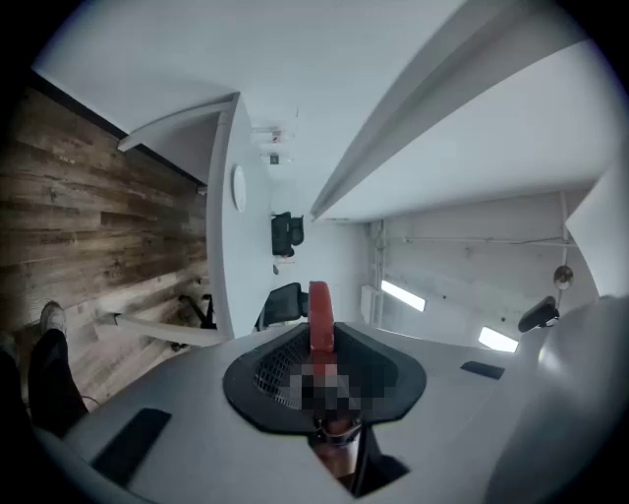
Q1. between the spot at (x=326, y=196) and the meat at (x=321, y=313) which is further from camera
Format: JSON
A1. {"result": "spot at (x=326, y=196)"}

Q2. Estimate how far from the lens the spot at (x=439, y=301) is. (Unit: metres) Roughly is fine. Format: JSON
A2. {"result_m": 2.1}

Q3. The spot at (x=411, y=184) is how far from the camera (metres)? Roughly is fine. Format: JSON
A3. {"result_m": 1.0}

